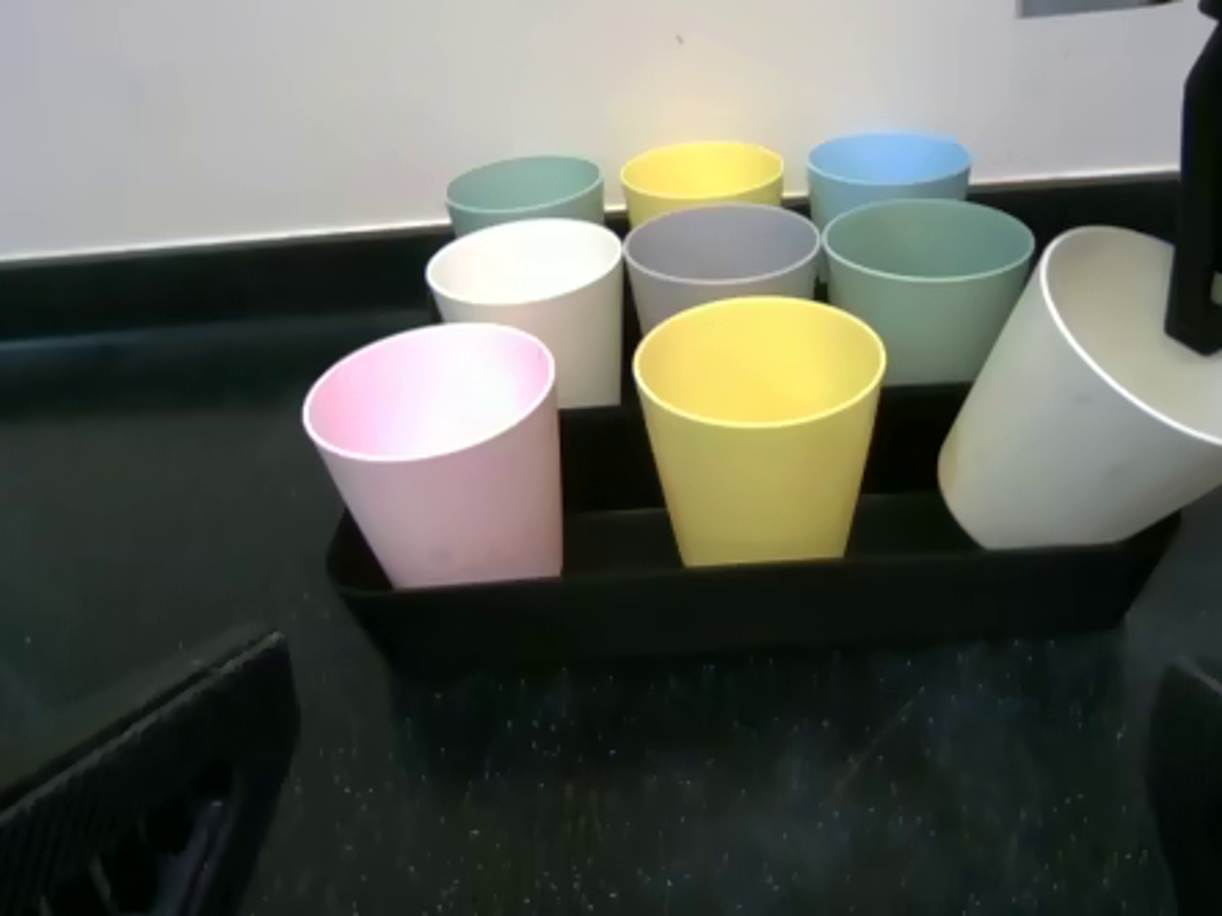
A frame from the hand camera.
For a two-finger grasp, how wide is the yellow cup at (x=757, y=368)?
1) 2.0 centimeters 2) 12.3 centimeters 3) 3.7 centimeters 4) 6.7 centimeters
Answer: 4
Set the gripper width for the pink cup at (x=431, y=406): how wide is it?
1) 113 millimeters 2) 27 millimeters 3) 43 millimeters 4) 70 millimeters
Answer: 4
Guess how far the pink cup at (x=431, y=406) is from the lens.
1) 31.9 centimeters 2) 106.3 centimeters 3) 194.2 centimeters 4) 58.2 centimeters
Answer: 1
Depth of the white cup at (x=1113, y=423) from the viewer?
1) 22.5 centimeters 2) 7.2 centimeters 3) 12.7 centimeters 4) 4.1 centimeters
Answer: 1
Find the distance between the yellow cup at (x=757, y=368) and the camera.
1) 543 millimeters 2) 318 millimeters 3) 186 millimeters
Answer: 2
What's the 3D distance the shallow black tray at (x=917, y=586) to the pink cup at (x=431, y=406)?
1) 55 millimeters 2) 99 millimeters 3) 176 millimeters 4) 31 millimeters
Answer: 3
